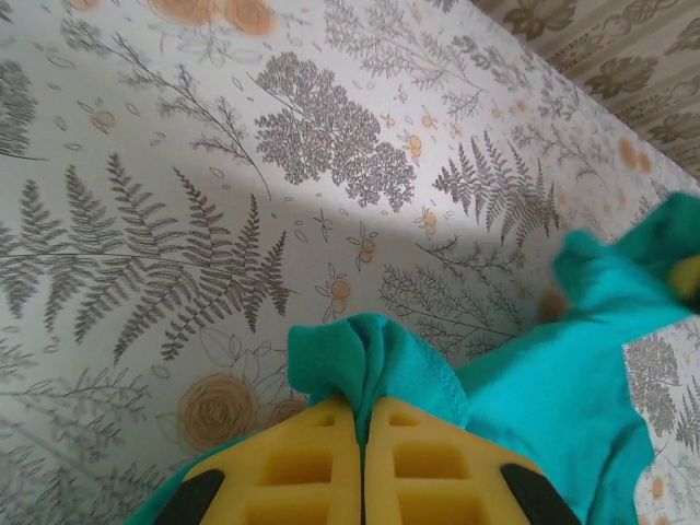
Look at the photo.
Input: Tell me how far into the scene pixel 208,348 sits, measured from the camera. (Unit: centimetres) Round it.
Output: 22 cm
Input: how far away is pixel 408,198 from the camera in this shot
(Unit: centimetres) Round it.
Output: 31 cm
Input: How far away from the viewer does pixel 537,195 sit? (Unit: centimetres) Round it.
Output: 39 cm
Input: Estimate, in the real 3D scene, the distance from pixel 182,126 to pixel 408,198. (Unit: centimetres) Round it.
Output: 16 cm
Input: Where along the depth axis is pixel 533,173, counting from the camera? (Unit: centimetres) Round it.
Output: 39 cm
Input: Is pixel 182,126 more than 36 cm from where the picture was taken?
Output: No
Input: Work out how far pixel 138,197 is from the camera's viewpoint. (Unit: centimetres) Round it.
Output: 21 cm
